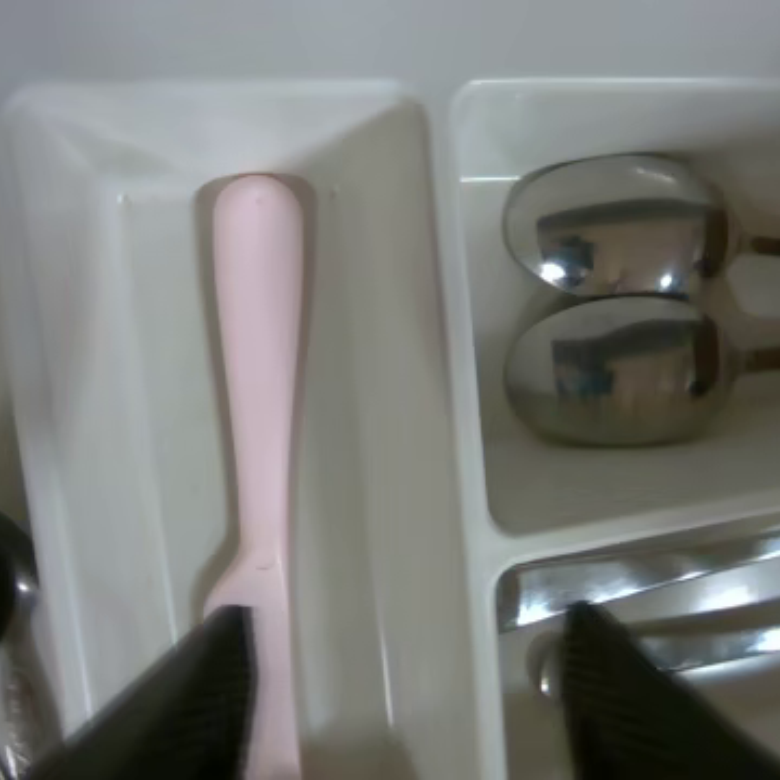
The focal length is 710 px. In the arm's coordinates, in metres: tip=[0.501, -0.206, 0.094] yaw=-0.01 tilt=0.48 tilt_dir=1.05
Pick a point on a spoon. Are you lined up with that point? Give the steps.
Spoon: at (625, 367)
Where the gripper would land: (321, 503)
Error right in the image ≈ 0.082 m
Error up in the image ≈ 0.038 m
Image right, in the arm's axes = (cos(yaw), sin(yaw)) = (cos(-0.01), sin(-0.01)) = (1.000, -0.010)
Image up, in the arm's axes = (-sin(yaw), cos(yaw)) = (0.010, 1.000)
Move = error right * image right + error up * image up = 0.082 * (1.000, -0.010) + 0.038 * (0.010, 1.000) = (0.082, 0.037) m
New position = tip + move = (0.501, -0.206) + (0.082, 0.037) = (0.583, -0.169) m
Length of the move = sqrt(0.082^2 + 0.037^2) = 0.090 m
Lined up (within 0.02 m)? 0.090 >= 0.02, so no
